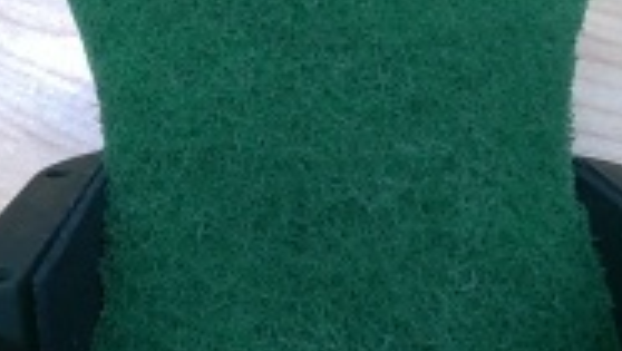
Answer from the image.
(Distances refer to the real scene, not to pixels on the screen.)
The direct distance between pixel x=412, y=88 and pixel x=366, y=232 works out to 2 centimetres.
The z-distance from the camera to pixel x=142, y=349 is 8 centimetres.
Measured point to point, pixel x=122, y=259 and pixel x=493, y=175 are 5 centimetres apart.
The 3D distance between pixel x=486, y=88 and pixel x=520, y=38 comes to 1 centimetre.
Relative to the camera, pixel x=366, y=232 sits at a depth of 8 centimetres.
